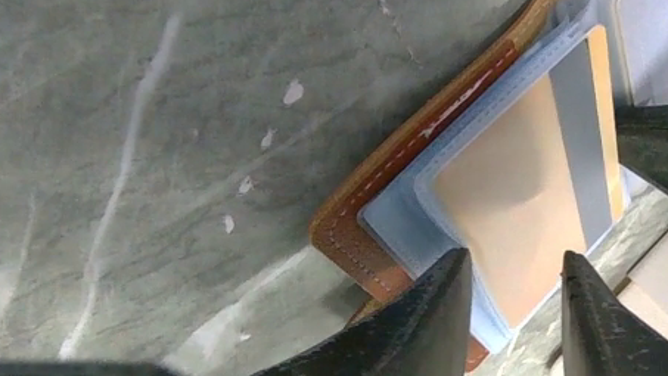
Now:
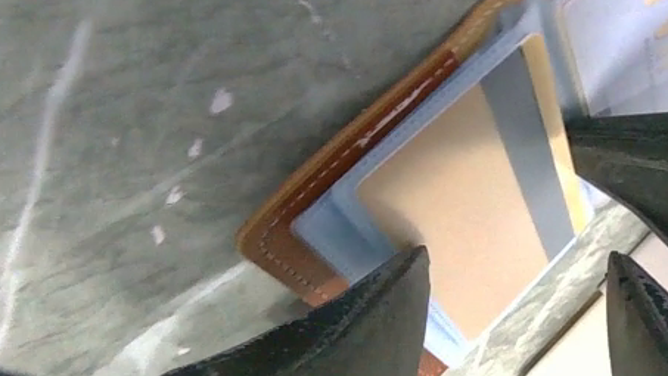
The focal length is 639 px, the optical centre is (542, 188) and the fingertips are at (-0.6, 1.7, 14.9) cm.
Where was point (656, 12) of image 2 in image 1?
out of view
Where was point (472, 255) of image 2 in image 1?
[520, 243]
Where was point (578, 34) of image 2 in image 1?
[630, 24]
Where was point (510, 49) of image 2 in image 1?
[577, 40]
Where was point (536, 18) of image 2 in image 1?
[594, 8]
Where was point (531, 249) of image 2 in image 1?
[573, 237]
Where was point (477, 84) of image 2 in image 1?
[545, 75]
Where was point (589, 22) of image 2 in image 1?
[640, 12]
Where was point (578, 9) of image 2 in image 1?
out of view
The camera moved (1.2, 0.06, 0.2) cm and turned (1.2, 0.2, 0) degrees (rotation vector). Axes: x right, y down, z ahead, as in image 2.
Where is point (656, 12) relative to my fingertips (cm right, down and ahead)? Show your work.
Same point in image 1: out of view, so can't triangulate
Depth by eye ~ 16.6 cm
Right of the camera = (x - centre x) * depth / focal length = (656 - 542) * 16.6 / 639 = 3.0 cm
Down from the camera = (y - centre y) * depth / focal length = (12 - 188) * 16.6 / 639 = -4.6 cm
From the fingertips = (right, down, depth) - fingertips = (3.0, -4.6, 16.6) - (-0.6, 1.7, 14.9) = (3.6, -6.3, 1.7) cm
Would the fingertips close on that exact spot? no
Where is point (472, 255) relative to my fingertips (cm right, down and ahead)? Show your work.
Same point in image 1: (520, 243)
Lens distortion: small
Corrected for the turn = (520, 243) rotated by (-1.2, -0.2, 0) degrees = (518, 257)
Parallax in x = 518 - 472 = 46 px
Pixels from centre = 518 - 542 = -24 px
Depth = (focal length * move right - pixels from centre * move ahead) / parallax = (639 * 1.2 - (-24) * 0.2) / 46 = (766.8 - (-4.8)) / 46 = 771.6 / 46 = 16.8 cm
Right of the camera = (x - centre x) * depth / focal length = (472 - 542) * 16.8 / 639 = -1.8 cm
Down from the camera = (y - centre y) * depth / focal length = (255 - 188) * 16.8 / 639 = 1.8 cm
From the fingertips = (right, down, depth) - fingertips = (-1.8, 1.8, 16.8) - (-0.6, 1.7, 14.9) = (-1.2, 0.1, 1.9) cm
Would the fingertips close on that exact spot? maybe
